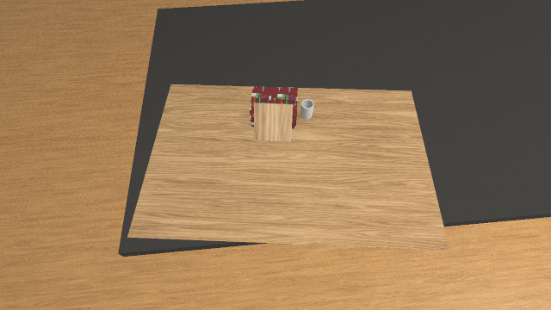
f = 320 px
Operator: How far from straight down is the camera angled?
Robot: Approximately 31°.
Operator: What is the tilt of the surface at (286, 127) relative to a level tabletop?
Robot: Approximately 57°.
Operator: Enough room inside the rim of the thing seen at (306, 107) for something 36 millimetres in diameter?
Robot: No.
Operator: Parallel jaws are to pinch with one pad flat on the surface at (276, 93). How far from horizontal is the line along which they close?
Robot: Approximately 90°.
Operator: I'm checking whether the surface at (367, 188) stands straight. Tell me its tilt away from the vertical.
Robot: Approximately 90°.
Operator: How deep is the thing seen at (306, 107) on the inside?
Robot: Approximately 35 millimetres.
